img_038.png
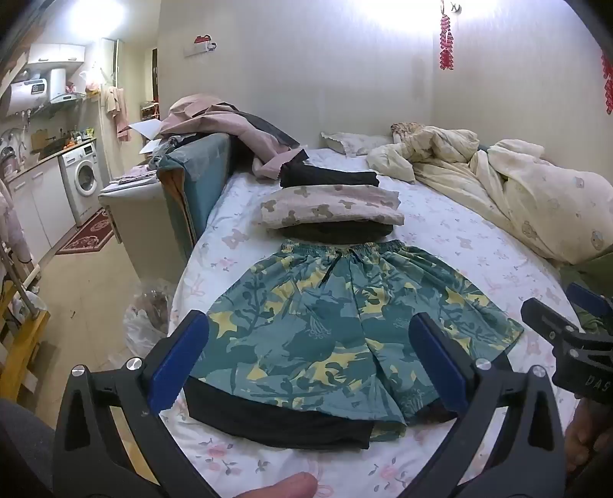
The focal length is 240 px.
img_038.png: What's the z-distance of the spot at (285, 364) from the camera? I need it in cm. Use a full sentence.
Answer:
The z-distance from the camera to the spot at (285, 364) is 27.1 cm.
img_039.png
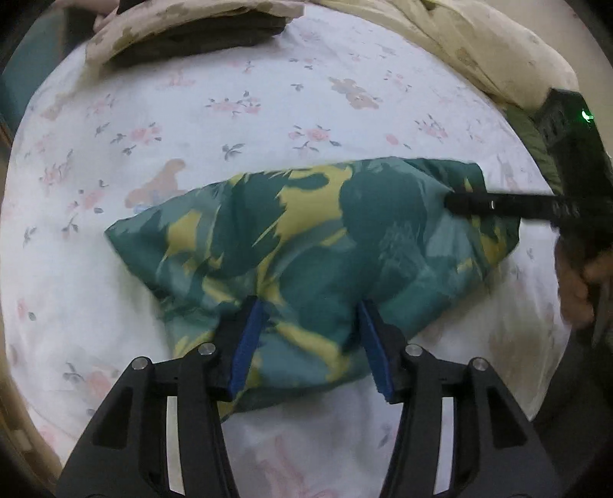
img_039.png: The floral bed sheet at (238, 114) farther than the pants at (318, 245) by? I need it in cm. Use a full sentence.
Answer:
From the camera, the floral bed sheet at (238, 114) is more distant than the pants at (318, 245) by 5.9 cm.
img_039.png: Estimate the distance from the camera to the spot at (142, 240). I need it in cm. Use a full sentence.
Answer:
In camera coordinates, the spot at (142, 240) has a depth of 9.7 cm.
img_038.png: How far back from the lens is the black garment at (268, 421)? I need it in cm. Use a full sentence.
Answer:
As far as I can tell, the black garment at (268, 421) is 20.0 cm from the camera.
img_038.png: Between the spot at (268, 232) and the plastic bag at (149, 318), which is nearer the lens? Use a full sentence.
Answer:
In the comparison between the plastic bag at (149, 318) and the spot at (268, 232), the closer to the camera is the spot at (268, 232).
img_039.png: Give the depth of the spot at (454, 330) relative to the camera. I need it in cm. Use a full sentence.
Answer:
Relative to the camera, the spot at (454, 330) sits at a depth of 14.7 cm.
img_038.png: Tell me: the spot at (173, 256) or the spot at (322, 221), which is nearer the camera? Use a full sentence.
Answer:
Depth-wise, of the spot at (173, 256) and the spot at (322, 221), the nearer is the spot at (322, 221).
